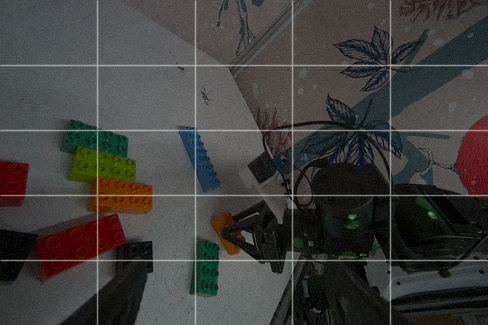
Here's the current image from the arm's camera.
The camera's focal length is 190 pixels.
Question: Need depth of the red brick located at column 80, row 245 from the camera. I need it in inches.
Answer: 6.7

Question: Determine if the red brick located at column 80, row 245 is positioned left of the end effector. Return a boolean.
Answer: true

